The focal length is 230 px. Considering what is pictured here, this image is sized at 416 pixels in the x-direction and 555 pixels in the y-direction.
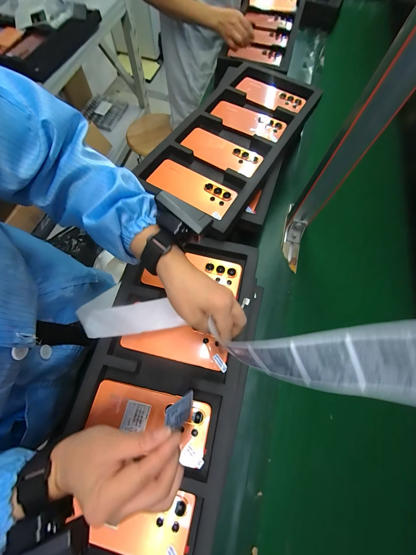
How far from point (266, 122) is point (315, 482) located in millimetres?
727

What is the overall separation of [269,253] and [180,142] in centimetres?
31.5

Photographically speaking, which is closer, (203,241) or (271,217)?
(203,241)

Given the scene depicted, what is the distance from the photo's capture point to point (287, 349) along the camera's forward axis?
173mm

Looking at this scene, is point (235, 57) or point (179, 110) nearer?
point (235, 57)

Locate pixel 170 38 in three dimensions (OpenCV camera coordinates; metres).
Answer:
(-0.127, -0.811, 0.765)

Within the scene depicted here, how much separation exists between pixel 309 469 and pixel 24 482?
1.433 ft

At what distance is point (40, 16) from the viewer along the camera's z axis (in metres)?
0.791

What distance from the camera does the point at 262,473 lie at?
15.56 inches

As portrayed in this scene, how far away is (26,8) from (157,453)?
145.1 centimetres

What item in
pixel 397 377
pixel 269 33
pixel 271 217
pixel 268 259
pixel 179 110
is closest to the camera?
pixel 397 377

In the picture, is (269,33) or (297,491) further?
(269,33)

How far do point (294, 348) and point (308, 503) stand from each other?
0.415m

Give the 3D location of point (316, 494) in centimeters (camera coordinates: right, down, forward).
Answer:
(19.0, 38.0, 39.4)

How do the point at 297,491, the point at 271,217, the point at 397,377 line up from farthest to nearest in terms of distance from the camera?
the point at 271,217, the point at 297,491, the point at 397,377

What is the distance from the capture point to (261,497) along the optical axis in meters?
0.380

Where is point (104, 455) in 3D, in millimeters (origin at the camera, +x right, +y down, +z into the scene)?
(-89, 154, 195)

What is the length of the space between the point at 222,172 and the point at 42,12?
3.277ft

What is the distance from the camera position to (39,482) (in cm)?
19.9

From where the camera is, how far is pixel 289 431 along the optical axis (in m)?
0.425

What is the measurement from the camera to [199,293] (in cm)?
25.2

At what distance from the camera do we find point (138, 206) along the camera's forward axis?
254 mm

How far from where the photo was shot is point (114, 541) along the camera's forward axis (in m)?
0.272
